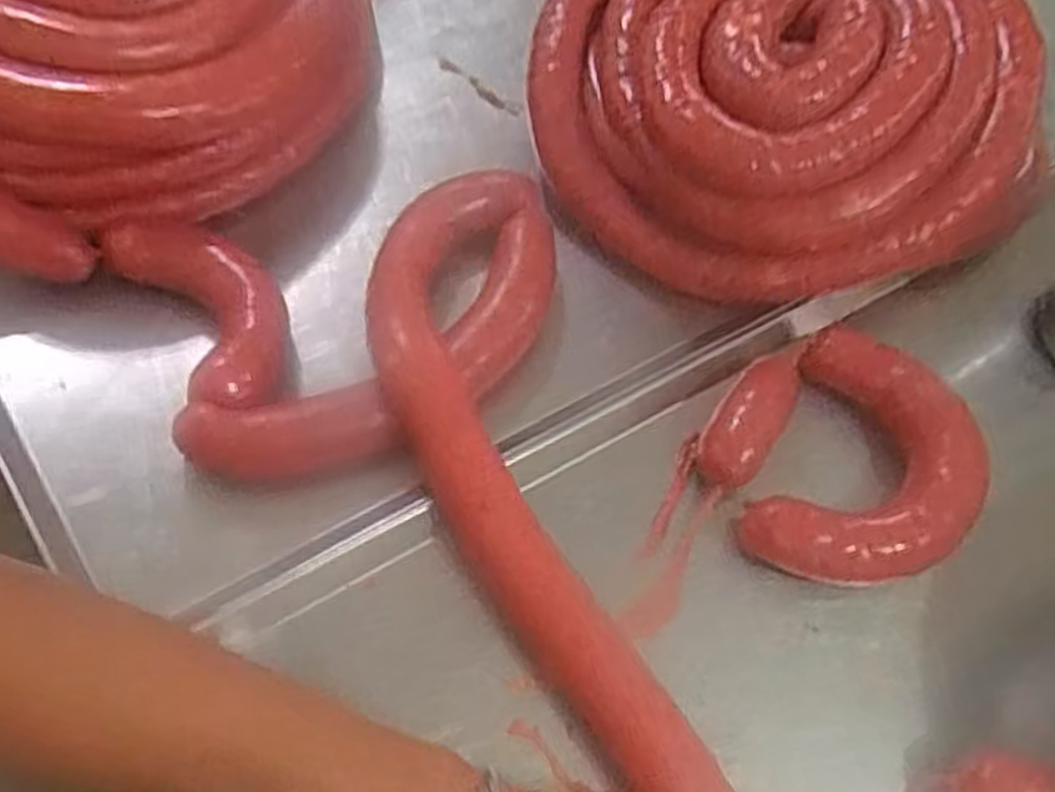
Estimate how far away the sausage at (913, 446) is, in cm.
53.6
